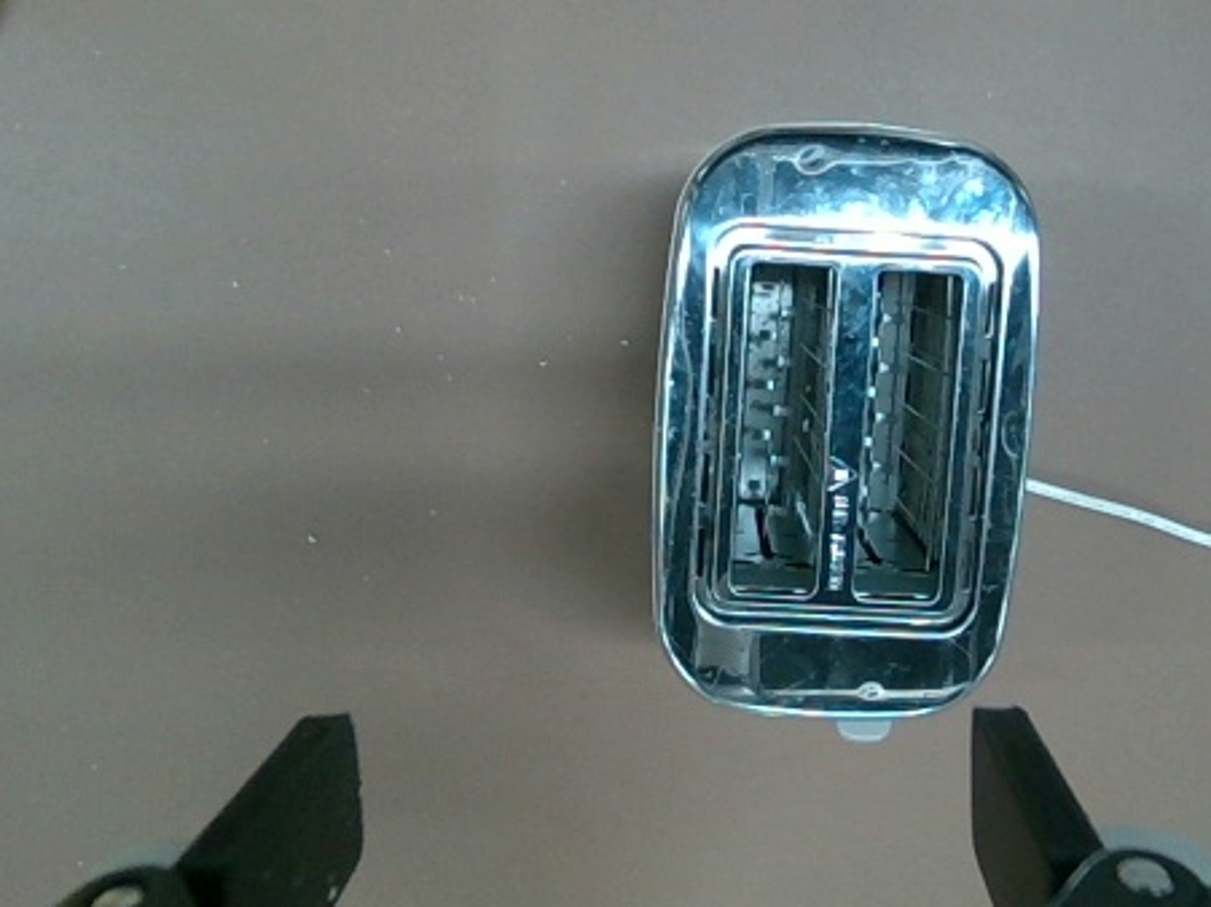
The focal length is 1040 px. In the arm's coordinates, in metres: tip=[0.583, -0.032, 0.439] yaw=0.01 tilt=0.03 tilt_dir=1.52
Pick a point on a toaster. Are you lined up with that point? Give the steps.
Toaster: at (852, 414)
Spot straight below the gripper: (700, 441)
Gap right in the picture ≈ 0.062 m
Gap up in the picture ≈ 0.010 m
Picture right, in the arm's axes = (cos(yaw), sin(yaw)) = (cos(0.01), sin(0.01)) = (1.000, 0.010)
Picture up, in the arm's axes = (-sin(yaw), cos(yaw)) = (-0.010, 1.000)
Move = gap right * picture right + gap up * picture up = 0.062 * (1.000, 0.010) + 0.010 * (-0.010, 1.000) = (0.062, 0.011) m
Target = tip + move = (0.583, -0.032) + (0.062, 0.011) = (0.645, -0.021) m
Distance to move = sqrt(0.062^2 + 0.011^2) = 0.063 m
Lined up (within 0.02 m)? 0.063 >= 0.02, so no
